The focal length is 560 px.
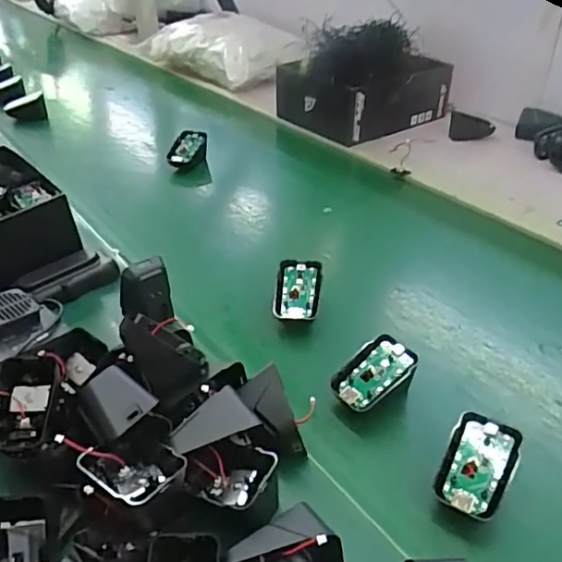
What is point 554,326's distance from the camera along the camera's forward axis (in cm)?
53.5

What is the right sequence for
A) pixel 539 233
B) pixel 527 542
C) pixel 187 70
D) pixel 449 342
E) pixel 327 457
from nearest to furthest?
1. pixel 527 542
2. pixel 327 457
3. pixel 449 342
4. pixel 539 233
5. pixel 187 70

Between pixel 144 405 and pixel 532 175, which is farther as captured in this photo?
pixel 532 175

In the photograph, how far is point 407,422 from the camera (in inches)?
17.68

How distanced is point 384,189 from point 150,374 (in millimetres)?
532

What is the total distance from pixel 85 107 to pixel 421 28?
0.832m

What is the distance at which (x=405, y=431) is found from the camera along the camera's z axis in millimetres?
444

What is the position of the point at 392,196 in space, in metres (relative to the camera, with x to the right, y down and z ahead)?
(0.166, -0.126, 0.832)

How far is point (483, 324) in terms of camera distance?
1.795ft

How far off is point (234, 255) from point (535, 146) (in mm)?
682

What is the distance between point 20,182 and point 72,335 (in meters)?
0.249

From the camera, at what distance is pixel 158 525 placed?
13.59 inches

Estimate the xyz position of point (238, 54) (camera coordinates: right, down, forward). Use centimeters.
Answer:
(-8.5, -45.4, 112.0)

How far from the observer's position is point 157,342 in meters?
0.428

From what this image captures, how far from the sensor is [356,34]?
36.99 inches

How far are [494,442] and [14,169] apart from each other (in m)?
0.563

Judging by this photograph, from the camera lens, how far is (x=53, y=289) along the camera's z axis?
0.556 m

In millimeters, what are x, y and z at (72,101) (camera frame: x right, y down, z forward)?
(-518, -447, 1385)

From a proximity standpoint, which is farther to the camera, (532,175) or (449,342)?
(532,175)

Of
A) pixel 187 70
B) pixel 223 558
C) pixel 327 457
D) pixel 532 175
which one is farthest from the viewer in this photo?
pixel 187 70

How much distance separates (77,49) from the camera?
5.703ft

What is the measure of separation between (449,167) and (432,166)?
2.8 centimetres

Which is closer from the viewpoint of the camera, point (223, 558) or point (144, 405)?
point (223, 558)
